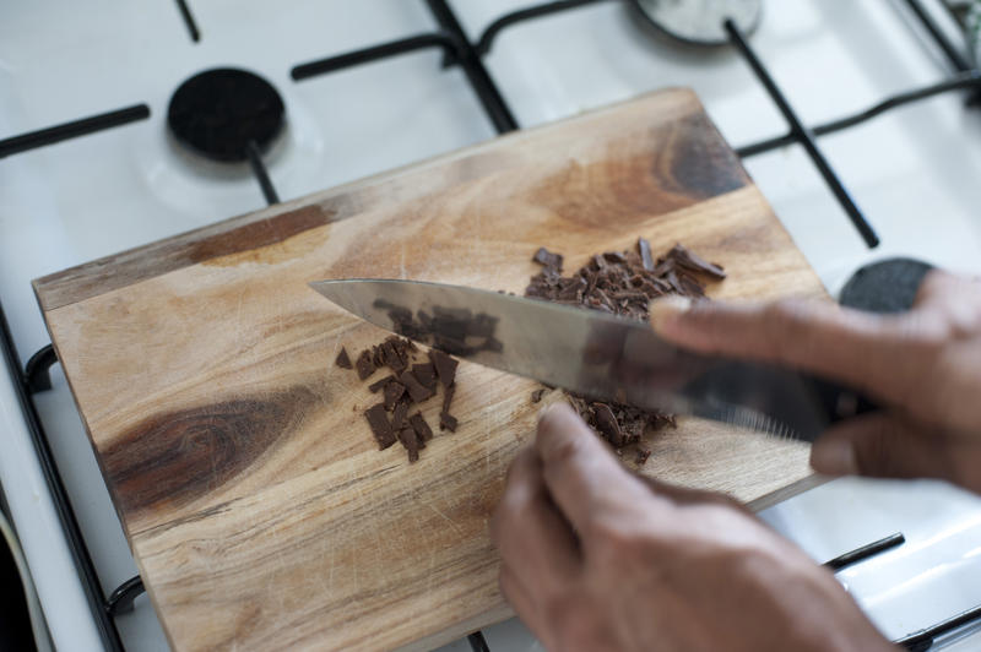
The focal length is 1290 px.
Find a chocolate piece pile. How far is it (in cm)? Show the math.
Location: (621, 299)
Edge pixels: (608, 441), (640, 238)
Apparent size = sqrt((640 - 608)^2 + (441 - 238)^2) = 206 px
Actual size: about 8.2 cm
Distance from the camera = focal length * actual size / apparent size = 1290 * 8.2 / 206 = 51.3 cm
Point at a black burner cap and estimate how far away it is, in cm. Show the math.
Location: (226, 114)
Edge pixels: (167, 114), (285, 113)
Apparent size = sqrt((285 - 167)^2 + (114 - 113)^2) = 118 px
Actual size: about 5.0 cm
Distance from the camera = focal length * actual size / apparent size = 1290 * 5.0 / 118 = 54.7 cm
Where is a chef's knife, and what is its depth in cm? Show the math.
Location: (595, 357)
Edge pixels: (310, 283), (860, 411)
Apparent size = sqrt((860 - 310)^2 + (411 - 283)^2) = 565 px
Actual size: about 20.3 cm
Distance from the camera = focal length * actual size / apparent size = 1290 * 20.3 / 565 = 46.3 cm
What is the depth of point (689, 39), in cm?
61.5
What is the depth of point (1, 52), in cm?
56.1
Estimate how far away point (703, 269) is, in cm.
52.0
